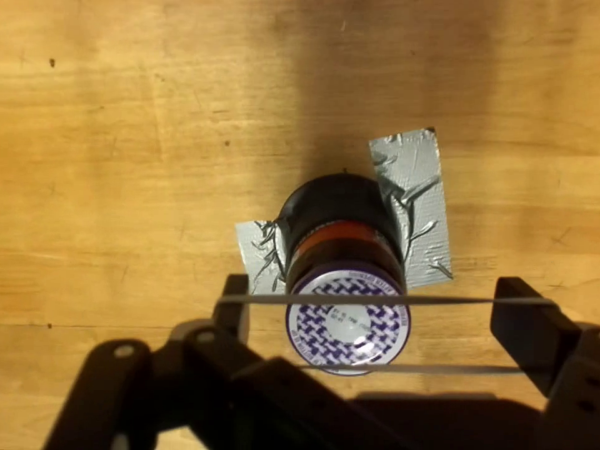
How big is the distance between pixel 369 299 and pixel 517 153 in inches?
7.38

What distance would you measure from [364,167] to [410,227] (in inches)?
2.40

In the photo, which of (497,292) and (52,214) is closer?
(497,292)

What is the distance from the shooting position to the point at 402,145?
13.67 inches

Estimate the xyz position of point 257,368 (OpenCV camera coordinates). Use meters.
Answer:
(-0.009, 0.030, 0.095)

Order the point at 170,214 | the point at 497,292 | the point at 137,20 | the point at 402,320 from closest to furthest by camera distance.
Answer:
the point at 497,292 < the point at 402,320 < the point at 137,20 < the point at 170,214

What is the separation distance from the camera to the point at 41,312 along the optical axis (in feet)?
1.357

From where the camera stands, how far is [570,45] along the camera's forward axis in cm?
31.9

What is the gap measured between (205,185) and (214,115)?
0.056 m

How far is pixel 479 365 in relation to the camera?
0.400 m

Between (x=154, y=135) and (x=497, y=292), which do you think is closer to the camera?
(x=497, y=292)

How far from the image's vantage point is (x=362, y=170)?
0.355 m

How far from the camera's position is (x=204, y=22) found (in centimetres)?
32.8

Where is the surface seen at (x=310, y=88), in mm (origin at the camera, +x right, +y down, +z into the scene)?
(7, -101, 338)

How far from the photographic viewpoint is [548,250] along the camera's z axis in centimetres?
36.6

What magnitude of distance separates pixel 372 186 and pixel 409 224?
43 millimetres

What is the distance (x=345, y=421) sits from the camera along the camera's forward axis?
78mm
